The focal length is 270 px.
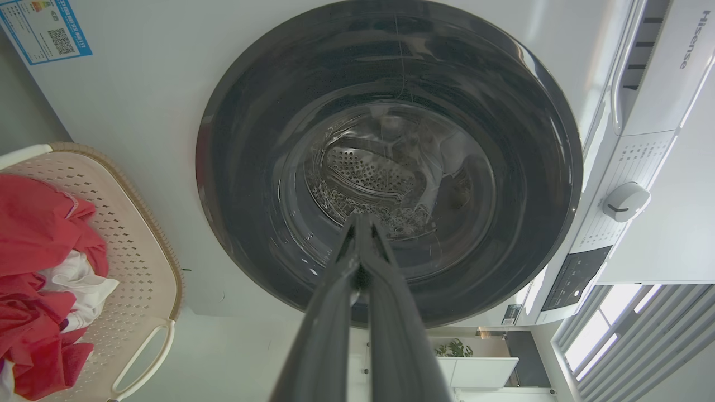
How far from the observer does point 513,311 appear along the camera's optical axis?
50.2 cm

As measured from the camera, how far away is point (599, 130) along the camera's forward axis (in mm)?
321

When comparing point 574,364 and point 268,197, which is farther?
point 574,364

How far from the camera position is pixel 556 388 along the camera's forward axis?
2.77 m

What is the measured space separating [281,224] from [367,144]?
0.18 metres

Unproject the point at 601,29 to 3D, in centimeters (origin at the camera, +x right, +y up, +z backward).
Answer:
(24.1, 18.4, -25.6)

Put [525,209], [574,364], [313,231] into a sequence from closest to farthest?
[525,209], [313,231], [574,364]

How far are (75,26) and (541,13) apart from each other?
1.684 feet

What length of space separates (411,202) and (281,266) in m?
0.24

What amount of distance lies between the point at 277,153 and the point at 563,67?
34.0 centimetres

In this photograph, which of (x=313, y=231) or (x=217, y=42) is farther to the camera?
(x=313, y=231)

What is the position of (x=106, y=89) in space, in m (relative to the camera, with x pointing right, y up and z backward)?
(-0.325, 0.162, -0.335)

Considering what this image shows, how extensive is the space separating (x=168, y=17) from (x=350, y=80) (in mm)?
211

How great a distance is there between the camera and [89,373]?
338 millimetres

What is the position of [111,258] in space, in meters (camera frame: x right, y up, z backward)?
(-0.384, -0.069, -0.408)

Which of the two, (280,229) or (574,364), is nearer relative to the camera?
(280,229)

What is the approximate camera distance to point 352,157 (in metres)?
0.40

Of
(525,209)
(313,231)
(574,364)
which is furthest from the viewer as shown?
(574,364)

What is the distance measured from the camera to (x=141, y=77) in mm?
323

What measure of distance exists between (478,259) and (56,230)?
0.55m

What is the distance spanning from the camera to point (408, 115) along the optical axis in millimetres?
335

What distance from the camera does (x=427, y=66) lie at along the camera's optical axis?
0.27 m

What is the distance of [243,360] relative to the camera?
0.96 m
